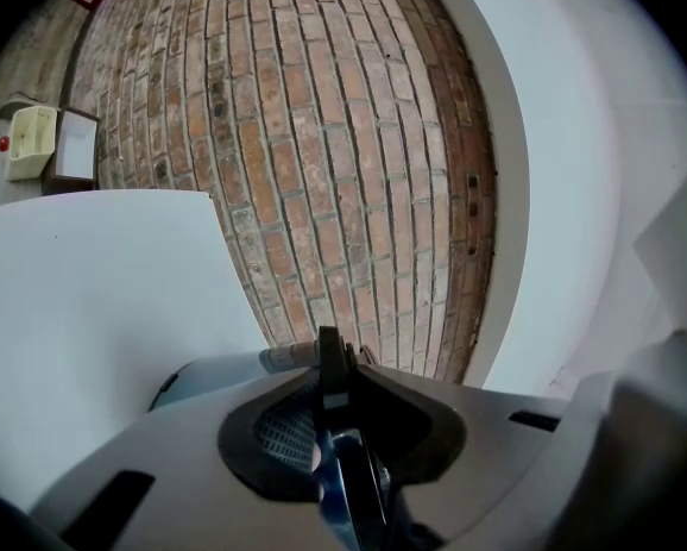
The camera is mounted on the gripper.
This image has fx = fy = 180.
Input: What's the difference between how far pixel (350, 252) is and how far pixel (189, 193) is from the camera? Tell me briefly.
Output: Just about 7.5 inches.
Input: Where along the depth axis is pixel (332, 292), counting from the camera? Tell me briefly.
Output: Somewhere near 17.3 inches.
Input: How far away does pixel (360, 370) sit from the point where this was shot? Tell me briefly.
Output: Looks like 3.7 inches.
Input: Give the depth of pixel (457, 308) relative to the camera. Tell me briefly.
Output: 21.0 inches.
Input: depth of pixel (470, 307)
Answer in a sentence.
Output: That's 21.3 inches.
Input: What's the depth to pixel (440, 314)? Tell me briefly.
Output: About 20.8 inches.
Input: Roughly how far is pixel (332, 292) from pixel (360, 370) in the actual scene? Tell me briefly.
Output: Estimated: 13.7 inches.
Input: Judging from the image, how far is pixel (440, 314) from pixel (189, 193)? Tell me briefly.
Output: Estimated: 27.2 inches.
